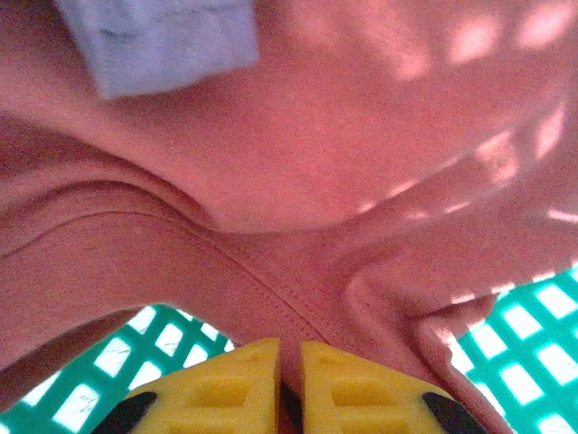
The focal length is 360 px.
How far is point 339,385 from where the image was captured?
70 mm

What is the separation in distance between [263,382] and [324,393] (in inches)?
0.48

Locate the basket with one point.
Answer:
(163,348)

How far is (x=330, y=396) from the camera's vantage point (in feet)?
0.211

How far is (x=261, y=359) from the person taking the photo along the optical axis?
0.257 feet

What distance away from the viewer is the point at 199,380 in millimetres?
70

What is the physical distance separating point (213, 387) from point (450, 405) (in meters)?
0.045

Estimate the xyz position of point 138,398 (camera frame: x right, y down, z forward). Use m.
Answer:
(-0.027, 0.032, 0.062)

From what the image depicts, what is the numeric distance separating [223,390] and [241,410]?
0.046 ft

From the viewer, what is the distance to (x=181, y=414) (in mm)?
59

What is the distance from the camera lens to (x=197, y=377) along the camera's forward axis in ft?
0.233

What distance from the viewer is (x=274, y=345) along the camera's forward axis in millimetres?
86

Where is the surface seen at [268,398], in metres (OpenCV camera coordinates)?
(-0.004, 0.033, 0.065)

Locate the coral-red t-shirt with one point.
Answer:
(297,163)

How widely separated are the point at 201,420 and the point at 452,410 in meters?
0.042

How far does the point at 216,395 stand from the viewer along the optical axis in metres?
0.072
